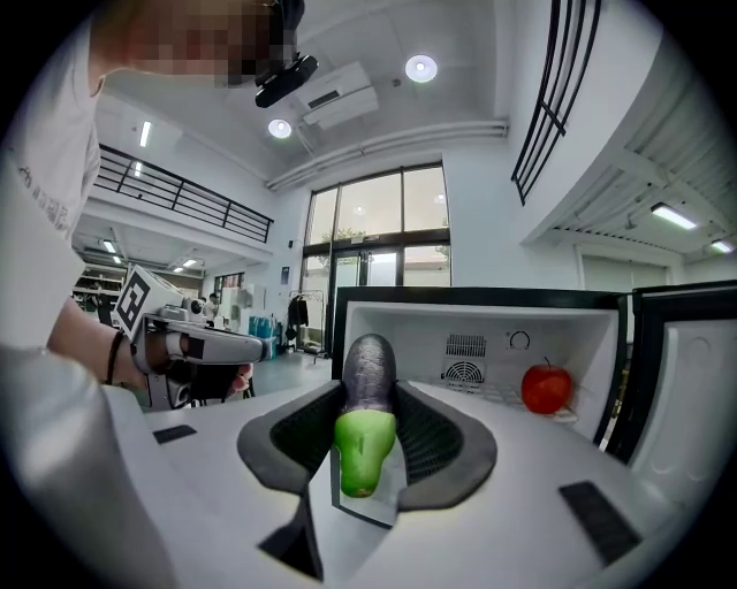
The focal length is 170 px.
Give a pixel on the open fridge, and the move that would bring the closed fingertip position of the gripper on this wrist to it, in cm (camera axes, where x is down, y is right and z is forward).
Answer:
(461, 327), offset (2.3, 21.7, 25.9)

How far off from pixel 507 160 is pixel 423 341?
13.690 feet

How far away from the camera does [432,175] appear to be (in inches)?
126.71

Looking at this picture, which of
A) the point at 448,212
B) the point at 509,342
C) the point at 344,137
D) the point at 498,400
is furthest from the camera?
the point at 344,137

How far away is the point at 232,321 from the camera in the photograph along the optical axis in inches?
165.67

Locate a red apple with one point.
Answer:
(544, 389)

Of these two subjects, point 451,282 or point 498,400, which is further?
point 451,282

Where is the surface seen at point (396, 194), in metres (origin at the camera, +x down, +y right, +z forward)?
(-2.174, 0.605, 3.487)

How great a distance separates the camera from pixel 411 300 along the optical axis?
215mm

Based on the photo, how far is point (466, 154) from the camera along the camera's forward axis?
269.7 centimetres

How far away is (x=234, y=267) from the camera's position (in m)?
4.64

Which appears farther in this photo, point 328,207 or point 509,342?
point 328,207

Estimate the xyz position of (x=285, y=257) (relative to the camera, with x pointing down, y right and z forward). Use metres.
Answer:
(-0.944, -2.151, 4.145)

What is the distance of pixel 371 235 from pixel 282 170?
11.825 ft

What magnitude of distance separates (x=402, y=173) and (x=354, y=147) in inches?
48.53

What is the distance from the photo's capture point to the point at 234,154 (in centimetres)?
289.2

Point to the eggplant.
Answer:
[366, 387]

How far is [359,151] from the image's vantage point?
10.756 ft

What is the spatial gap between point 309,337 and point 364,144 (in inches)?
181.44

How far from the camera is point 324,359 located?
351.9 centimetres
